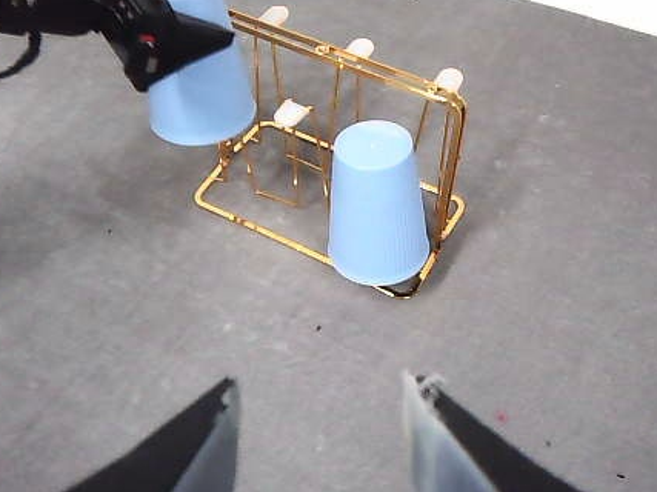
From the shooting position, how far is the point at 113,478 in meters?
0.09

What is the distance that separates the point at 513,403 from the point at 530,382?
0.02m

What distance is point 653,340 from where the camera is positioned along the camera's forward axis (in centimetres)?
55.3

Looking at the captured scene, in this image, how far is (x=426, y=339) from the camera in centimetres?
55.7

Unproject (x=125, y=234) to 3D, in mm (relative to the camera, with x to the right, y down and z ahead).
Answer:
(-181, -10, 620)

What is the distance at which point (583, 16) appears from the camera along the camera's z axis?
811mm

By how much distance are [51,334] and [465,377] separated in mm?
330

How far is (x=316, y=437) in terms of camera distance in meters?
0.51

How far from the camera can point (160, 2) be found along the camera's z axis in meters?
0.43

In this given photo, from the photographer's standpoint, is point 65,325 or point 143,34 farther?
point 65,325

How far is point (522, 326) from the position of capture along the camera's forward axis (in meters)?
0.56

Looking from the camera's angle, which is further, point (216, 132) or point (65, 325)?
point (65, 325)

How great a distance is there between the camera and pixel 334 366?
541mm

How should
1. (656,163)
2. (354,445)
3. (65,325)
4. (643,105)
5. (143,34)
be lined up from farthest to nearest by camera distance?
(643,105) → (656,163) → (65,325) → (354,445) → (143,34)

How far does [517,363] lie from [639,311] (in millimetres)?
117

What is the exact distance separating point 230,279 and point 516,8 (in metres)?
0.49

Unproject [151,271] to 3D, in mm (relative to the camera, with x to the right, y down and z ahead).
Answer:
(-152, 22, 595)

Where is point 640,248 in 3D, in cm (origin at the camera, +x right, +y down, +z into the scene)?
(27.4, 0.2, 60.9)

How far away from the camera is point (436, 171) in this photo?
0.66 meters

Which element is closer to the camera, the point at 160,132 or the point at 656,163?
the point at 160,132

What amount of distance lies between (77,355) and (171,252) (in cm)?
11.8

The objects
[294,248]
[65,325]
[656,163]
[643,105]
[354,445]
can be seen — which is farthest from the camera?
[643,105]

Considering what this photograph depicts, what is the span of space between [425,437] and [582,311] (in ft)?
1.62
